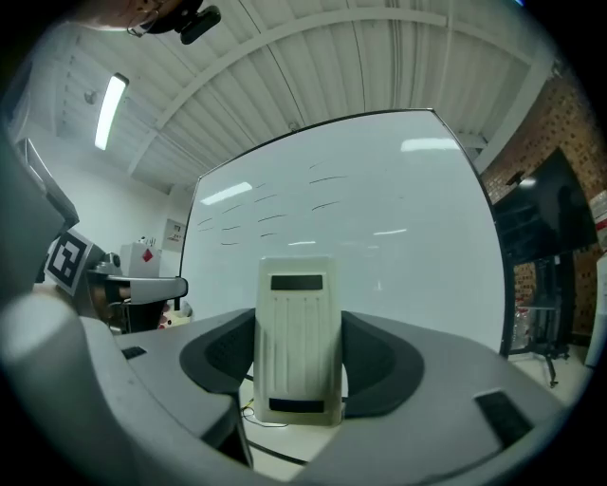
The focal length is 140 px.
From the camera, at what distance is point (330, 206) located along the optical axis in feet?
1.22

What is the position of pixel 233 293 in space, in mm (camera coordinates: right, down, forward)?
(-222, 168, 411)

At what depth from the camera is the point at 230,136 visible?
1412mm

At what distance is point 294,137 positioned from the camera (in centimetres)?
49.8

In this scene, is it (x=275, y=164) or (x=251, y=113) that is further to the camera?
(x=251, y=113)

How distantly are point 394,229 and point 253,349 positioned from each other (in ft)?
1.14

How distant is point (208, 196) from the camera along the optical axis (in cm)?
60.3

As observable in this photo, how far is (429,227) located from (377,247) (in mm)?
137

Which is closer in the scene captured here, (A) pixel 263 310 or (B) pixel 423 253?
(A) pixel 263 310

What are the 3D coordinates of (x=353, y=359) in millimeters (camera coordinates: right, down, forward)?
(27, 65, 63)

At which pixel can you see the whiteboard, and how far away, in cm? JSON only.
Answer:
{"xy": [399, 248], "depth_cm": 29.0}

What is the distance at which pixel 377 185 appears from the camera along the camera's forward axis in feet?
1.12

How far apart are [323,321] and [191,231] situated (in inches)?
29.98

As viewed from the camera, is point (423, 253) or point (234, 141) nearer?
point (423, 253)

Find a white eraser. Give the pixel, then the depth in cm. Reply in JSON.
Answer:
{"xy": [298, 337], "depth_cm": 7.5}

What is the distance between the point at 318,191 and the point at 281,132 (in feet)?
5.29

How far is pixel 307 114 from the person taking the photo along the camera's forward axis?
126.4 centimetres

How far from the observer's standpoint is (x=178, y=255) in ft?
7.06

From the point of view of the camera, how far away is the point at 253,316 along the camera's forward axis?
0.08 metres
